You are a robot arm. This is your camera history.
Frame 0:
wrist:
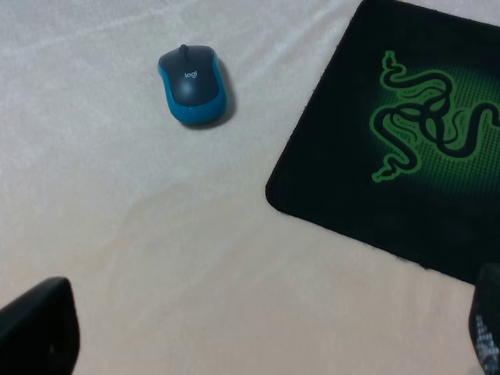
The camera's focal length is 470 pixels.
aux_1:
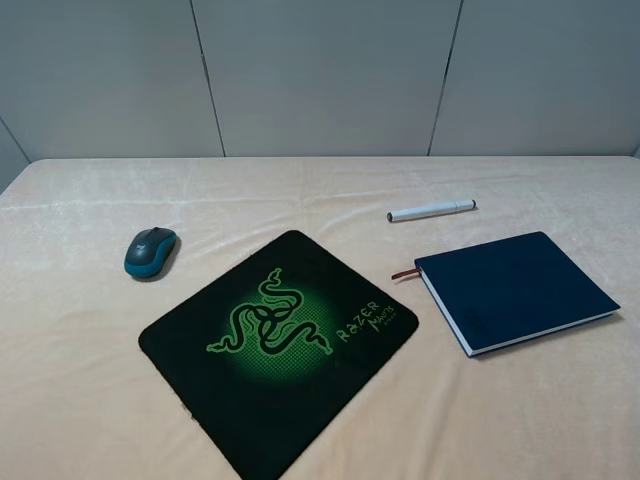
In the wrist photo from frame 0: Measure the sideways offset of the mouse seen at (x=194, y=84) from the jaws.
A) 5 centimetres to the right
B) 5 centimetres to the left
B)
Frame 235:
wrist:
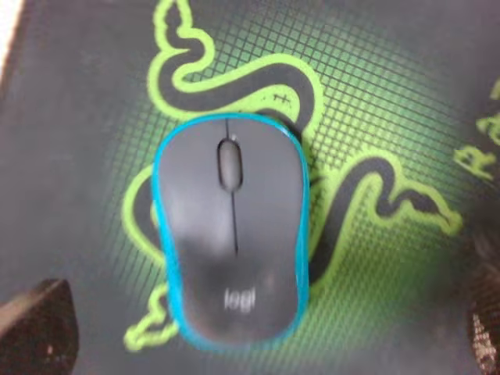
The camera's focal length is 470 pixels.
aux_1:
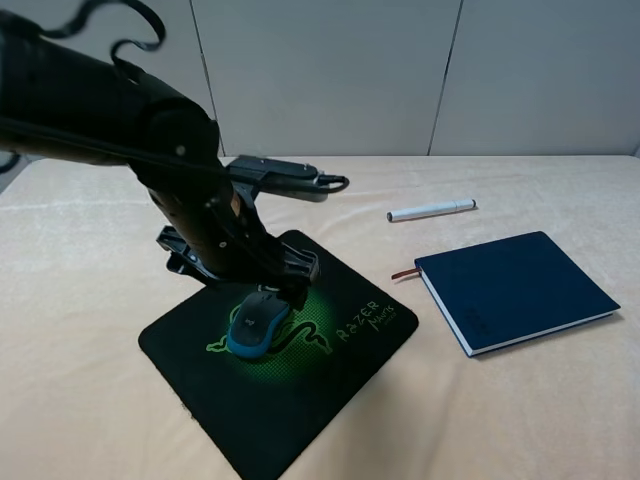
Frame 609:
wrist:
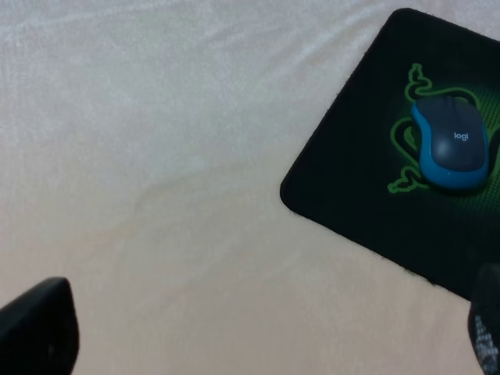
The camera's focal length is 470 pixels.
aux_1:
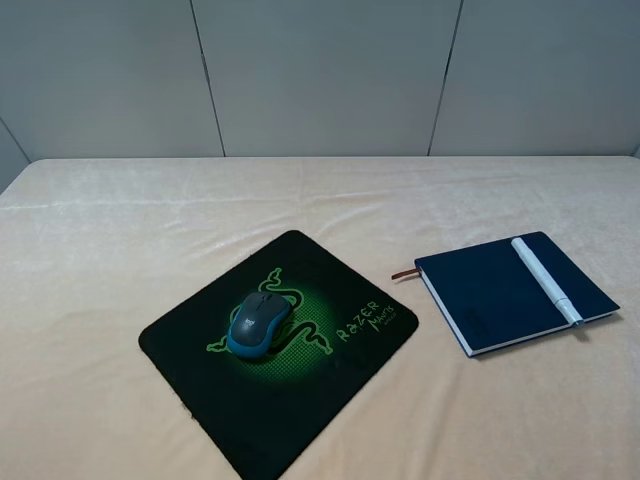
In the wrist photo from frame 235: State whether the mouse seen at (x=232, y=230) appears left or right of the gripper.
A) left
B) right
A)
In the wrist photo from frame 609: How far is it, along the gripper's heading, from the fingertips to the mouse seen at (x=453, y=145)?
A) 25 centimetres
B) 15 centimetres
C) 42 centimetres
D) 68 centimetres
A)
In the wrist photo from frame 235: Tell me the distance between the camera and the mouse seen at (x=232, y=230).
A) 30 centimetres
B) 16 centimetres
B)
